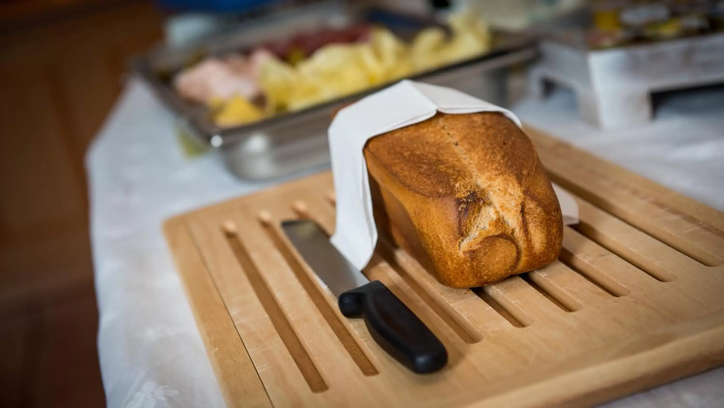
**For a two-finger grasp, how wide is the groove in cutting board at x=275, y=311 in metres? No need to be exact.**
0.01 m.

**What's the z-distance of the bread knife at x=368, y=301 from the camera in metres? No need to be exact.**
0.66 m.

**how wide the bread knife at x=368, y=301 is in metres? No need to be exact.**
0.03 m.

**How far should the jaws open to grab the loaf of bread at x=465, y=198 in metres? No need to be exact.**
0.12 m.

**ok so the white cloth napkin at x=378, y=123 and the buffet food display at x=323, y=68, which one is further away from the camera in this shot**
The buffet food display.

